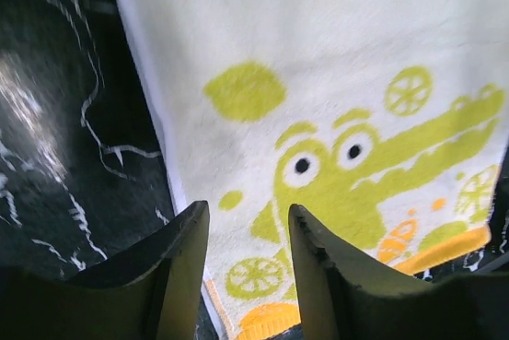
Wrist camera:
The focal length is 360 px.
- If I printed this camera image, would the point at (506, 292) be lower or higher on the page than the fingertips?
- lower
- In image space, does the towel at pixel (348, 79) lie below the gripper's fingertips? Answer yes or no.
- no
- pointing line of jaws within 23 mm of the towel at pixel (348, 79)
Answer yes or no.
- no
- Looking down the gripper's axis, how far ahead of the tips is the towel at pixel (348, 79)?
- about 75 mm
